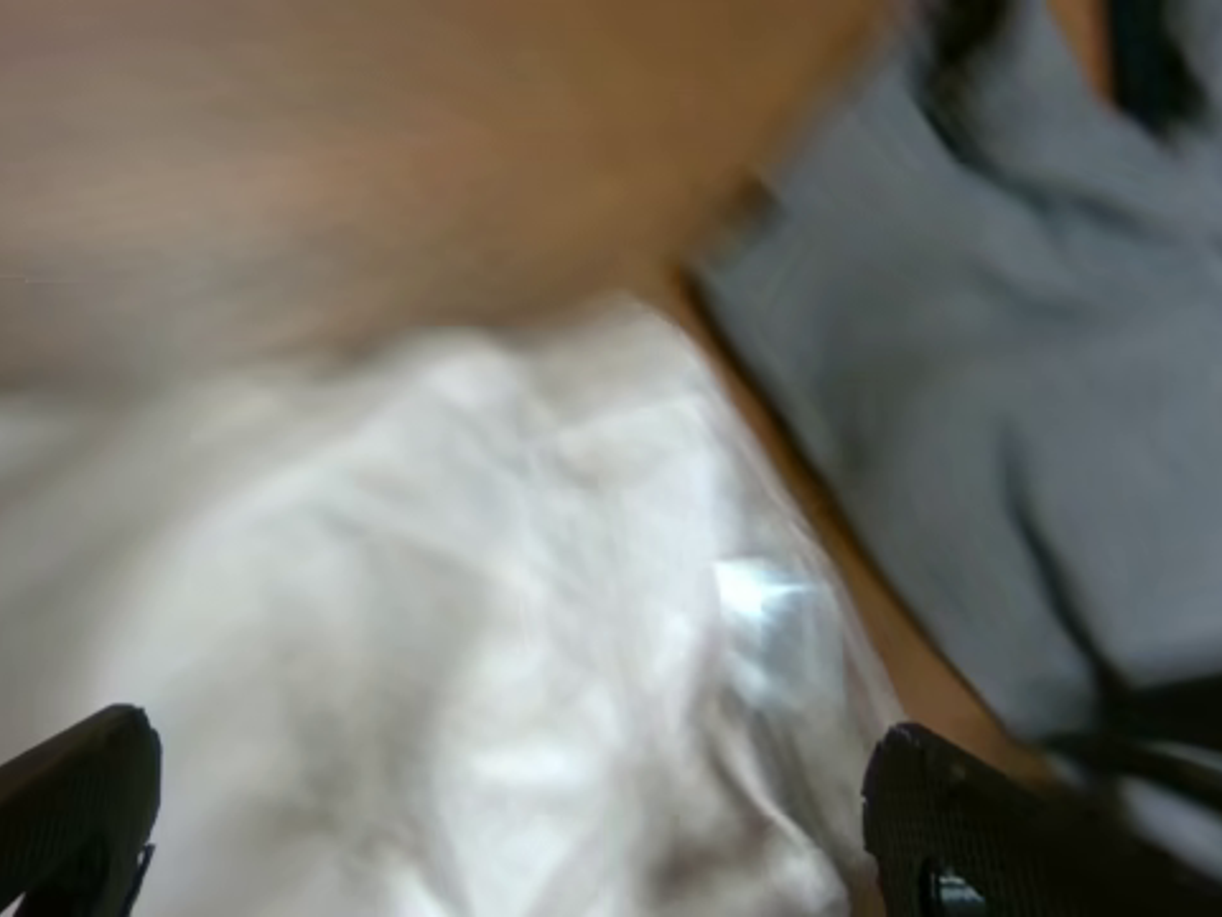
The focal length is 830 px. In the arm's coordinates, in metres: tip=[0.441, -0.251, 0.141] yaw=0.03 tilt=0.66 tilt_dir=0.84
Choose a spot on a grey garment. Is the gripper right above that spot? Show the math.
Grey garment: pixel (1027, 332)
Spot straight below the gripper: (261, 587)
Error right in the image ~ 0.328 m
Error up in the image ~ 0.095 m
Image right, in the arm's axes = (cos(yaw), sin(yaw)) = (cos(0.03), sin(0.03)) = (1.000, 0.030)
Image up, in the arm's axes = (-sin(yaw), cos(yaw)) = (-0.030, 1.000)
Move = error right * image right + error up * image up = 0.328 * (1.000, 0.030) + 0.095 * (-0.030, 1.000) = (0.325, 0.105) m
New position = tip + move = (0.441, -0.251) + (0.325, 0.105) = (0.766, -0.146) m
Distance to move = sqrt(0.325**2 + 0.105**2) = 0.342 m
Lined up (within 0.02 m)? 0.342 >= 0.02, so no
